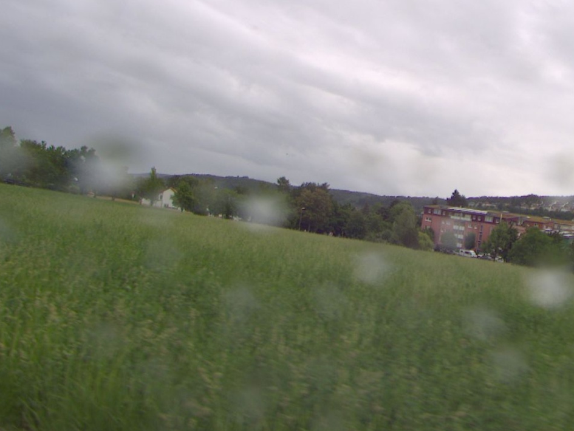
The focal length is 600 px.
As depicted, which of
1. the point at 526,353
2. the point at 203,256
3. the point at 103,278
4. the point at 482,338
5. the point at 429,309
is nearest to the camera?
the point at 526,353

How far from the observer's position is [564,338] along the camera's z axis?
699cm

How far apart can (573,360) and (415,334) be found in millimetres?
1641

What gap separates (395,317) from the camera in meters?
6.99

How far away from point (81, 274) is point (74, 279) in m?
1.21

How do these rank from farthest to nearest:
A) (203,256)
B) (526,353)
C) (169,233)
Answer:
(169,233) → (203,256) → (526,353)

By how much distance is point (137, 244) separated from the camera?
11463 mm

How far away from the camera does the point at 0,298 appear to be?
18.8 feet

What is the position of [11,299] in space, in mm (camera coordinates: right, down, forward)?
(-2398, 724, 5893)

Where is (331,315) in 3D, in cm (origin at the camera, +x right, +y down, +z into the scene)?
(49, 105, 649)

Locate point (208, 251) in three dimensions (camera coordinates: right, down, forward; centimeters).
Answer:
(-148, 68, 1238)

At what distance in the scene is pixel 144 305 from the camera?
19.8 ft

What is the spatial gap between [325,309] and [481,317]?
87.3 inches

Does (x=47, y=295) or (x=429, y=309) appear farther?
(x=429, y=309)

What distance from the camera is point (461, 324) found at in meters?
7.14

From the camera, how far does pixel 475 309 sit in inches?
334

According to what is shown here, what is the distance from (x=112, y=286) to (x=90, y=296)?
1.08m

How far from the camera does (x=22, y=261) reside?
7030mm

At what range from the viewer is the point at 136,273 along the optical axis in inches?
302

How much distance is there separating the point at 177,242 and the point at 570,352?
8688 millimetres

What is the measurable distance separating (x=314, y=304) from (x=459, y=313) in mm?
1954

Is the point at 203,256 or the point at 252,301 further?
the point at 203,256

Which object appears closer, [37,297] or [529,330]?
[37,297]
